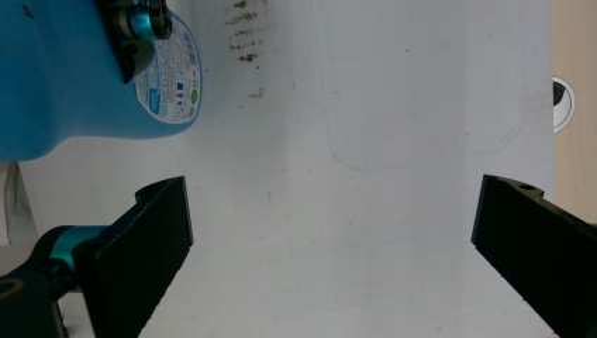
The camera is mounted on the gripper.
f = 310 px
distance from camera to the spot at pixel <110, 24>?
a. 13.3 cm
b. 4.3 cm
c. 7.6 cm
a
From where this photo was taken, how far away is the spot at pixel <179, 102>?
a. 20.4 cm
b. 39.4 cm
a
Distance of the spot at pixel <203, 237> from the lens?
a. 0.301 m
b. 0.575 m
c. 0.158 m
a
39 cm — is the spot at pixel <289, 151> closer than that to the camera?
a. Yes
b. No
a
